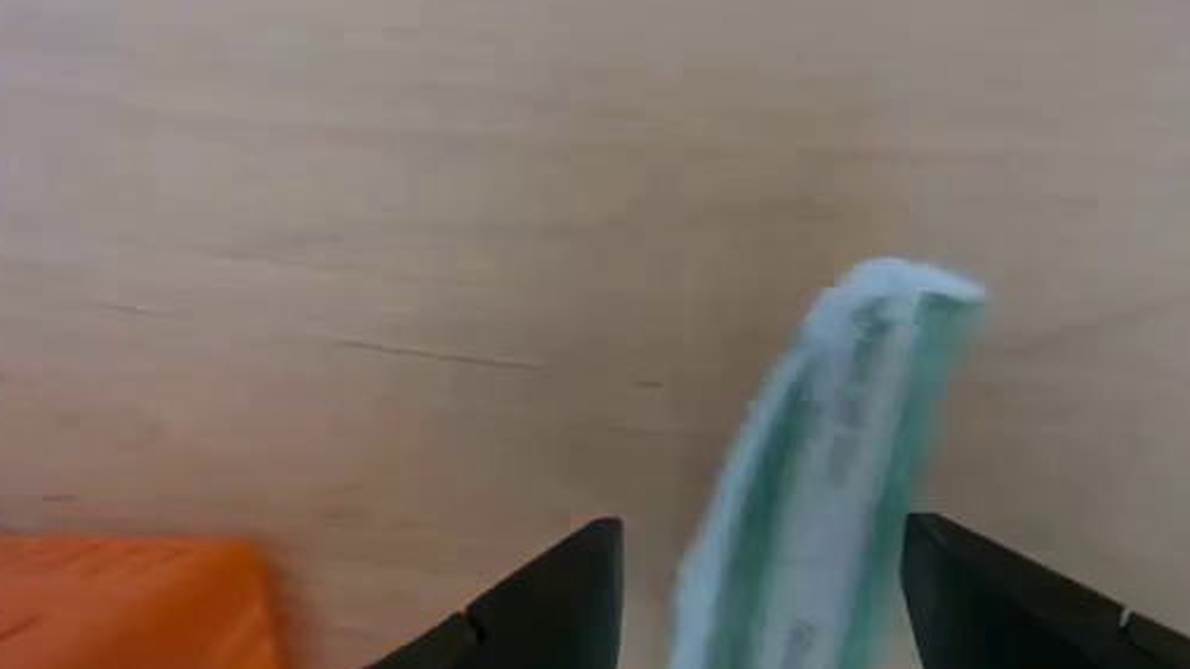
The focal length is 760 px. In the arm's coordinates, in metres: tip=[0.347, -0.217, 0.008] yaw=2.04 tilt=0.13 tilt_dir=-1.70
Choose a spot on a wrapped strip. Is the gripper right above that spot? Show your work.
Wrapped strip: pixel (814, 528)
Spot straight below the gripper: (760, 522)
Error right in the image ≈ 0.009 m
Error up in the image ≈ 0.000 m
Image right, in the arm's axes = (cos(yaw), sin(yaw)) = (cos(2.04), sin(2.04)) = (-0.452, 0.892)
Image up, in the arm's axes = (-sin(yaw), cos(yaw)) = (-0.892, -0.452)
Move = error right × image right + error up × image up = 0.009 × (-0.452, 0.892) + 0.000 × (-0.892, -0.452) = (-0.004, 0.008) m
Target = tip + move = (0.347, -0.217) + (-0.004, 0.008) = (0.343, -0.209) m
Length of the move = √((-0.004)² + 0.008²) = 0.009 m
Lined up (within 0.02 m)? 0.009 < 0.02, so yes
